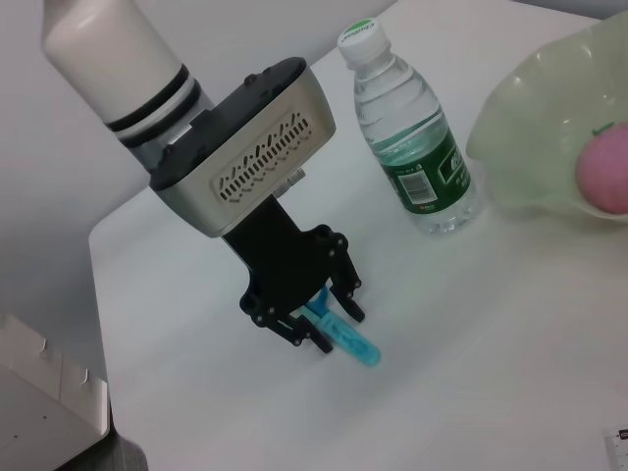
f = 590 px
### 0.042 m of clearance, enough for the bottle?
no

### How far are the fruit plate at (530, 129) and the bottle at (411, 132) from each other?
I'd say 0.120 m.

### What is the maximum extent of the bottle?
close to 0.178 m

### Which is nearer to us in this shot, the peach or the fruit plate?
I'd say the peach.

